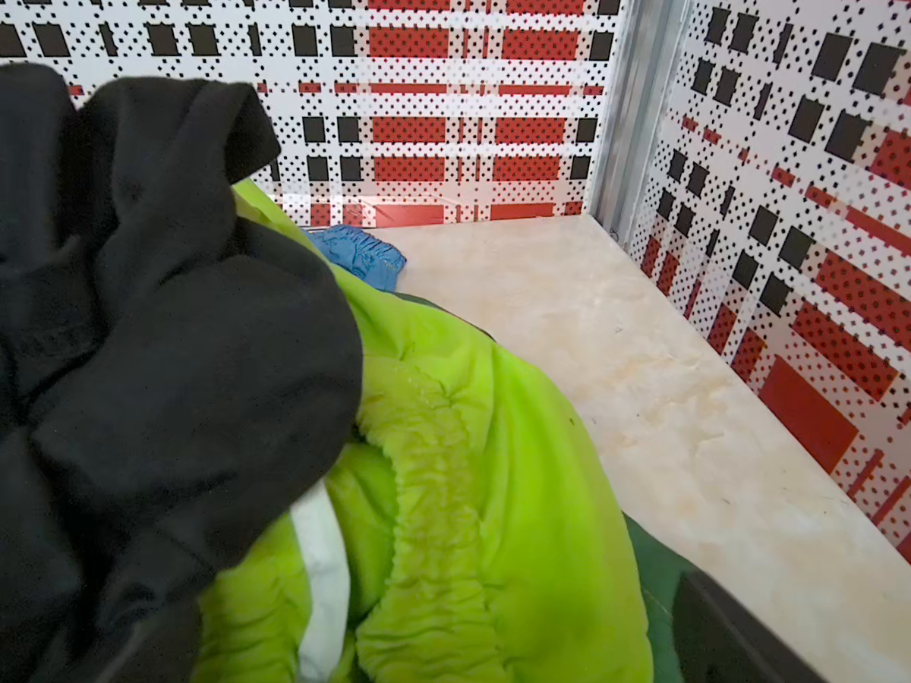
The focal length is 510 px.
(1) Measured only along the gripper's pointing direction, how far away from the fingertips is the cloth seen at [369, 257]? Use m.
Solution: 0.297 metres
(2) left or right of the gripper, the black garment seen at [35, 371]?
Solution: left
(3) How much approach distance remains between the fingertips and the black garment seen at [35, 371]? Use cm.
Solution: 2.9 centimetres
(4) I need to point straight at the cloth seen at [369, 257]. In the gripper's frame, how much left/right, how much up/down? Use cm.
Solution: left 4.9 centimetres; down 4.6 centimetres
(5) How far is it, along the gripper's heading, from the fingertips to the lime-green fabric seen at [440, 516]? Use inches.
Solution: 1.4 inches
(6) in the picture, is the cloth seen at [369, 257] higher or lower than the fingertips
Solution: higher
